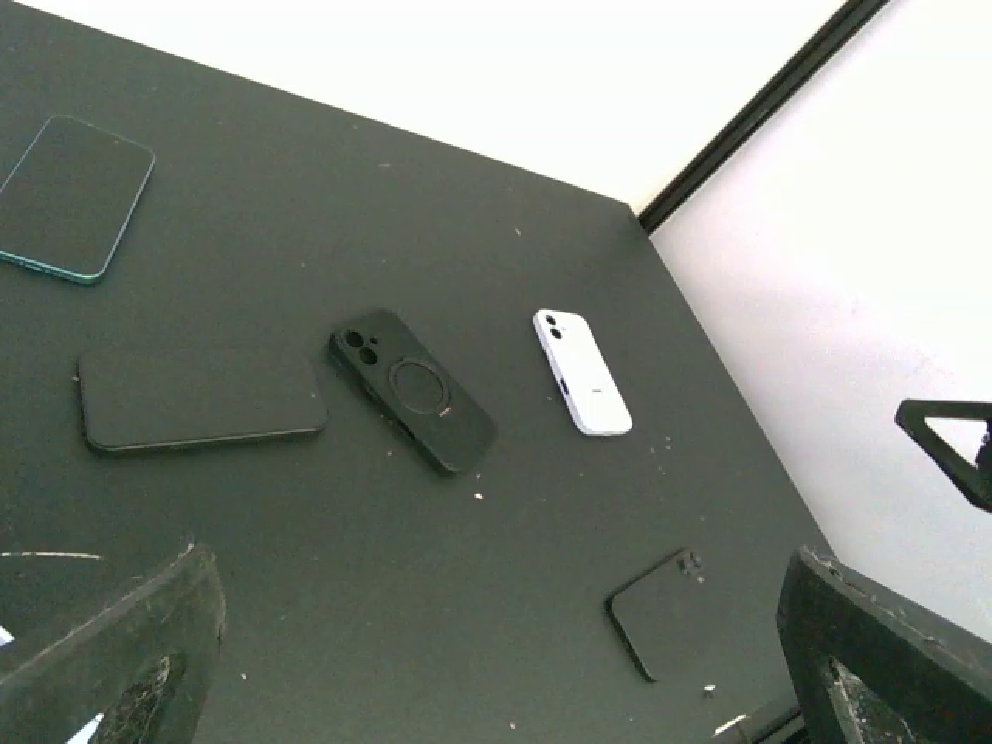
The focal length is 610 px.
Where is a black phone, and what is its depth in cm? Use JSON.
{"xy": [380, 352], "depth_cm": 49.2}
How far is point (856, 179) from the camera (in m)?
0.792
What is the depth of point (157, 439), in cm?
36.3
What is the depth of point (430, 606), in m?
0.406
